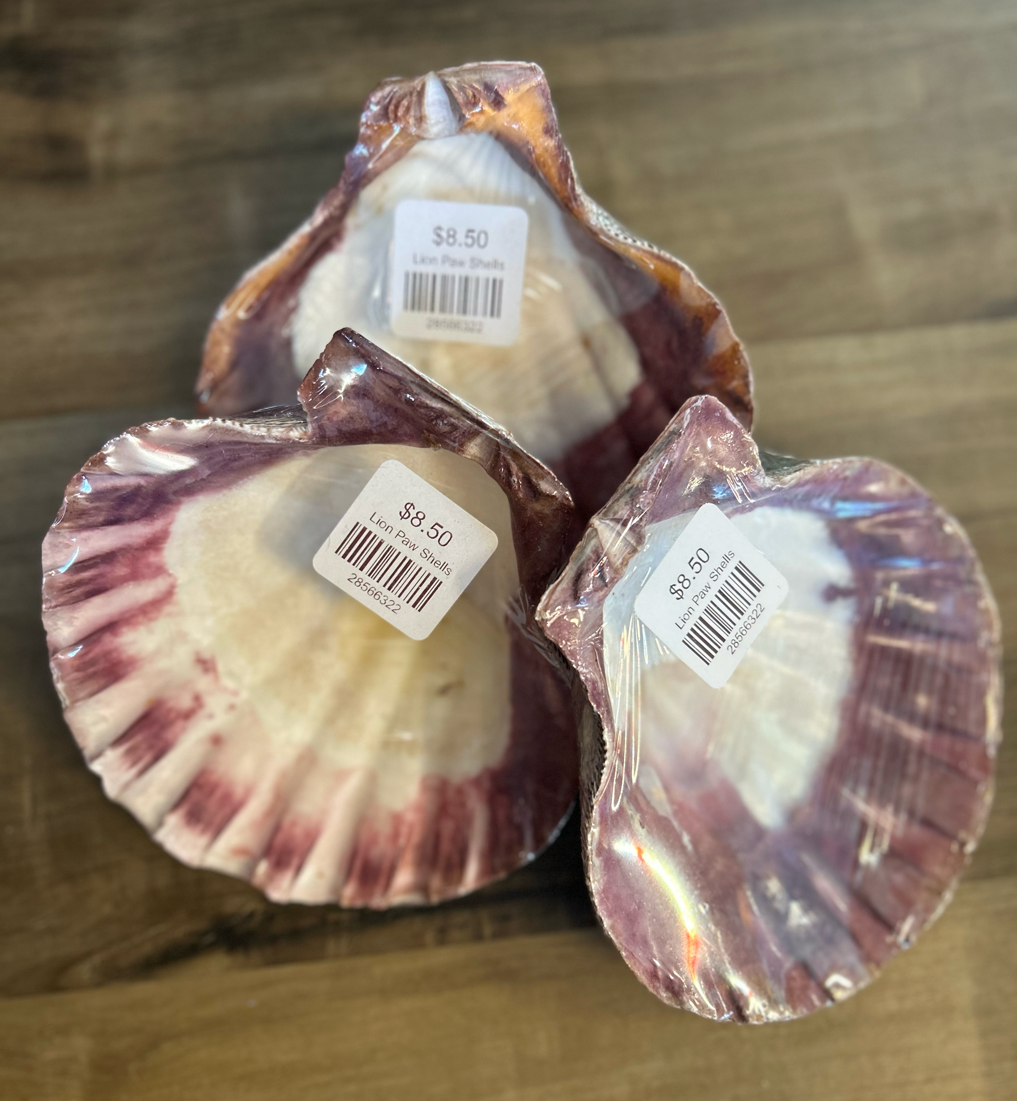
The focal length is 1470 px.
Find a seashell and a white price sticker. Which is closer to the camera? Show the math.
Seashell: pixel (793, 736), depth ~ 31.7 cm
White price sticker: pixel (405, 549), depth ~ 28.4 cm
Depths: 28.4 < 31.7
Closer: white price sticker
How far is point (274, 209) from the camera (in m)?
0.336
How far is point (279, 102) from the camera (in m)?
0.340
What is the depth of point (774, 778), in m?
0.315
